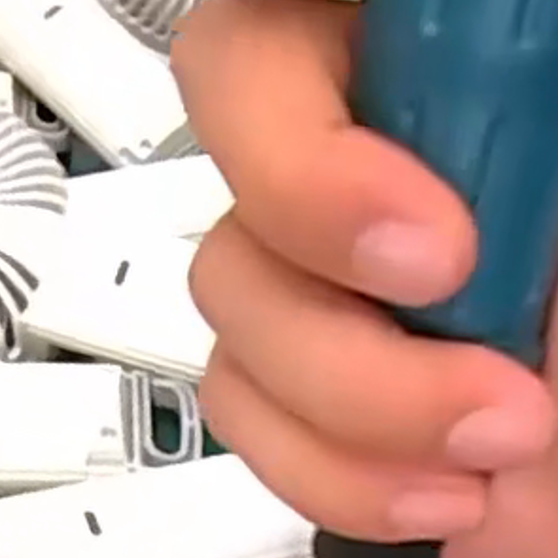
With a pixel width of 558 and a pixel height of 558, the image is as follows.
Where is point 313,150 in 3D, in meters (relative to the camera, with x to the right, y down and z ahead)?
(0.004, -0.015, 0.147)

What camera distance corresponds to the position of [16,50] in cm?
42.1

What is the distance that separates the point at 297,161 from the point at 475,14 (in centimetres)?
2.6

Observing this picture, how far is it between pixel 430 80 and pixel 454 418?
0.141 ft

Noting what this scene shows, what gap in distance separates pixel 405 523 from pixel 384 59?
63mm

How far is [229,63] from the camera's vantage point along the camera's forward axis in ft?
0.515

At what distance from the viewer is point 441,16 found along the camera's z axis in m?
0.147

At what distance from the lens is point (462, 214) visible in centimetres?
14.9

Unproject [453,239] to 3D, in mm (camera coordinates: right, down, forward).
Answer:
(21, -4, 149)

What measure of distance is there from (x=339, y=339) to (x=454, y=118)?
0.031m

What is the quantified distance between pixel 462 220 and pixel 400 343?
1.9 cm

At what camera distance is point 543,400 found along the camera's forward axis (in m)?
0.160

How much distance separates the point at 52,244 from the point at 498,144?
18.9cm

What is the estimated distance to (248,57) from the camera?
0.156m

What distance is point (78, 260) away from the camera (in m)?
0.320

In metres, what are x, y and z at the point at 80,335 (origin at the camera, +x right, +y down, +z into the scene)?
(-0.054, 0.015, 0.320)

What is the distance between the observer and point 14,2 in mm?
420

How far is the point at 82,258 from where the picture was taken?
1.051ft
